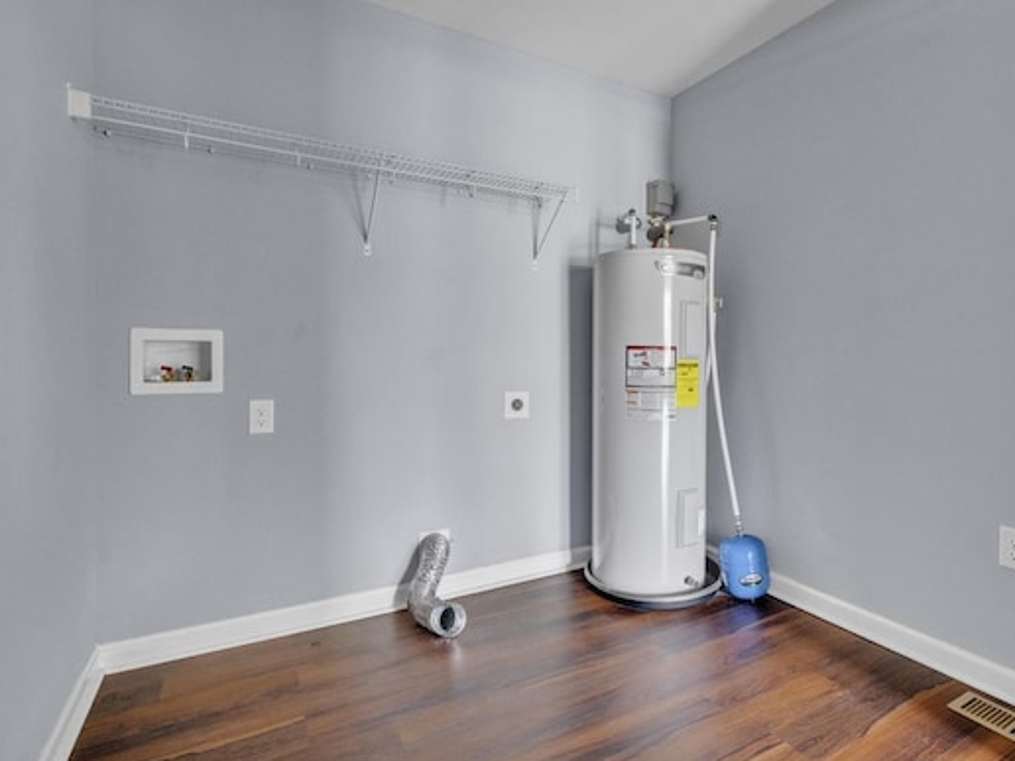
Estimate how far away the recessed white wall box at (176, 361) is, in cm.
199.4
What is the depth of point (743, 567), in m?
2.477
